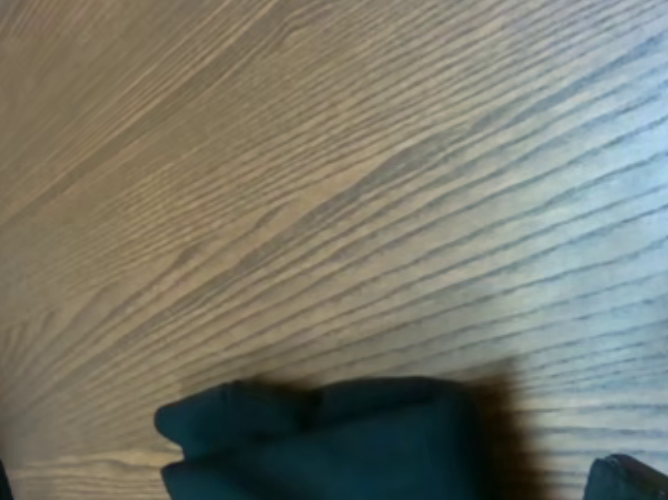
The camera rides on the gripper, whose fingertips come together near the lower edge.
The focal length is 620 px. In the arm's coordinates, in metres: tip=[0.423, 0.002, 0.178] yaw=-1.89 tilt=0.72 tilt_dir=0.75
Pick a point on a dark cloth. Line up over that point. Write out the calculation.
Dark cloth: at (332, 493)
Where the gripper would land: (590, 310)
Error right in the picture ~ -0.090 m
Error up in the picture ~ -0.085 m
Picture right, in the arm's axes = (cos(yaw), sin(yaw)) = (cos(-1.89), sin(-1.89)) = (-0.314, -0.949)
Picture up, in the arm's axes = (-sin(yaw), cos(yaw)) = (0.949, -0.314)
Move = error right * picture right + error up * picture up = -0.090 * (-0.314, -0.949) + (-0.085) * (0.949, -0.314) = (-0.052, 0.112) m
Goal = tip + move = (0.423, 0.002) + (-0.052, 0.112) = (0.371, 0.114) m
Length of the move = sqrt((-0.052)**2 + 0.112**2) = 0.123 m
Lined up to begin with (within 0.02 m)? 0.123 >= 0.02, so no
